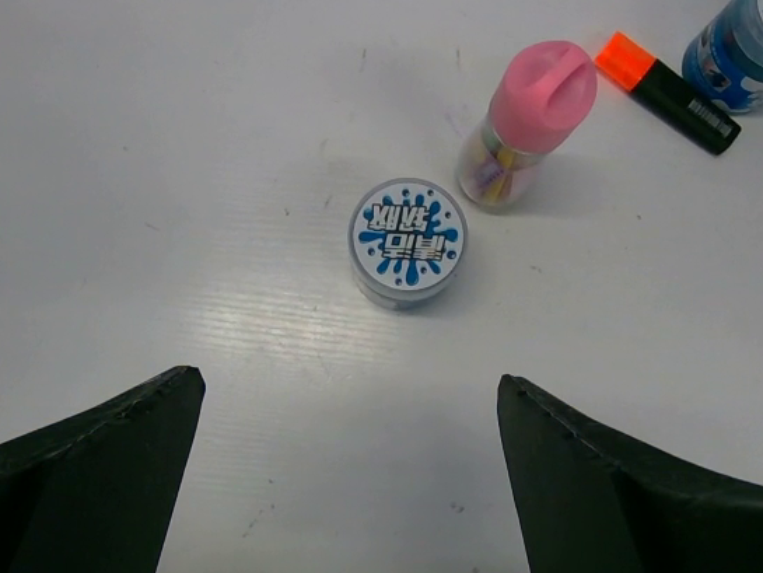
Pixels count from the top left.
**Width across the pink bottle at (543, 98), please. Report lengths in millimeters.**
38 millimeters

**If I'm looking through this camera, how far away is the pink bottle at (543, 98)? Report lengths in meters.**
0.23 meters

